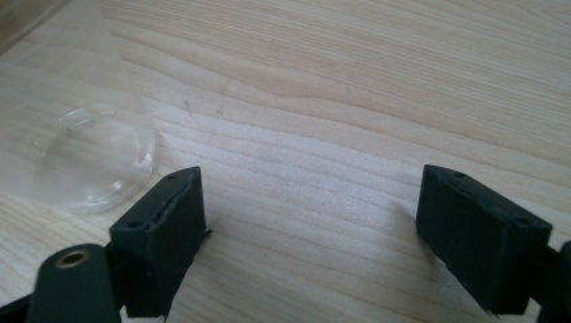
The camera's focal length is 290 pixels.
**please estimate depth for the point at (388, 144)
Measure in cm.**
12.0 cm

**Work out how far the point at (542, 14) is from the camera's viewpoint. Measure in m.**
0.162 m

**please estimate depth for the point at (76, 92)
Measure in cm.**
13.5 cm

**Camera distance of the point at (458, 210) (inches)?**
2.8 in

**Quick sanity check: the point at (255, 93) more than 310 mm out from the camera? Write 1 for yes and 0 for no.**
0

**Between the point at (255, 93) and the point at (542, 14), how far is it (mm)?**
167 mm

